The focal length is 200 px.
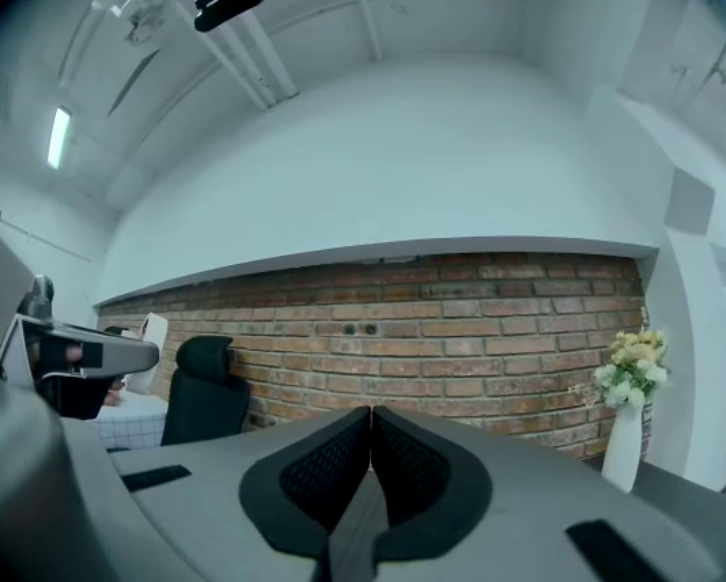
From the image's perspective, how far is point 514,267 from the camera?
22.41 inches

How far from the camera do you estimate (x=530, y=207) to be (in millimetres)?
477

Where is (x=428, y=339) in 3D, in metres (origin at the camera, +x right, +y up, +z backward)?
(0.197, -0.144, -0.583)

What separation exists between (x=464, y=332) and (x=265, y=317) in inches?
28.31

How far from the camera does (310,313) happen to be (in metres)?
0.72

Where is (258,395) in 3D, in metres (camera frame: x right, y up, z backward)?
(-0.400, -0.388, -0.681)

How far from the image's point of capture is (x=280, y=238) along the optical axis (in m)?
0.68

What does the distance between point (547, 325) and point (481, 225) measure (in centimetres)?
37.2

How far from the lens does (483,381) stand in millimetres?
500

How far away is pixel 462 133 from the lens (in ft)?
2.03

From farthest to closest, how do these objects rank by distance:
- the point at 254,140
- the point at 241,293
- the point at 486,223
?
the point at 254,140 → the point at 241,293 → the point at 486,223

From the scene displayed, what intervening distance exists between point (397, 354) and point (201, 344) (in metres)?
0.75

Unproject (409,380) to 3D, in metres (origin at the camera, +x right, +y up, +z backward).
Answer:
(0.137, -0.262, -0.561)

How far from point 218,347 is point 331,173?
2.469 feet

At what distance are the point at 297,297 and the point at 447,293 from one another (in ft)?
1.75

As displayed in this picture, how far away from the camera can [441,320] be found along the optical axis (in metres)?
0.59

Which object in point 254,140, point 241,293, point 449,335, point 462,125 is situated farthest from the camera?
point 254,140

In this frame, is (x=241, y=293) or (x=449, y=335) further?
(x=241, y=293)

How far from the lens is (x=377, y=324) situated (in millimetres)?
641

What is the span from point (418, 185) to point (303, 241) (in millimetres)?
401

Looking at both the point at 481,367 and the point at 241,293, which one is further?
the point at 241,293

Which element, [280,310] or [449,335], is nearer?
[449,335]

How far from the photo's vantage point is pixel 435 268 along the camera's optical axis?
2.105 ft
